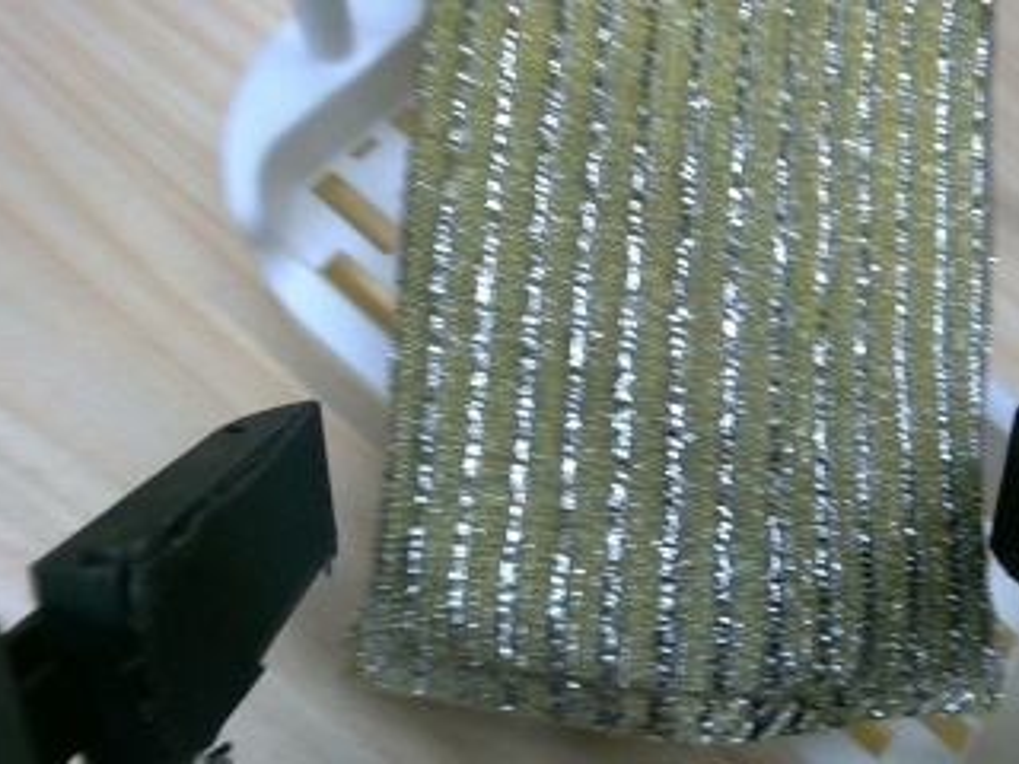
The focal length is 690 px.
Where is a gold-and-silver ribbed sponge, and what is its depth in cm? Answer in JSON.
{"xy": [679, 565], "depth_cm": 9.0}
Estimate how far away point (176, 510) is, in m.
0.062
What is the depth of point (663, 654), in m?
0.087
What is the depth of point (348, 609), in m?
0.111
